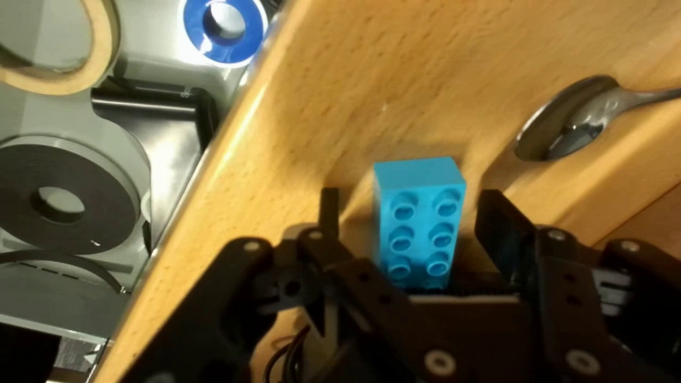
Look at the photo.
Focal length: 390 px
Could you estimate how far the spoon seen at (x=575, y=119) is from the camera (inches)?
5.6 inches
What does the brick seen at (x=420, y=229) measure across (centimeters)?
3.2 centimeters
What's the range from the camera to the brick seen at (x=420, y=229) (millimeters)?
151 millimeters
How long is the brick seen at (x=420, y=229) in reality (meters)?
0.056 meters
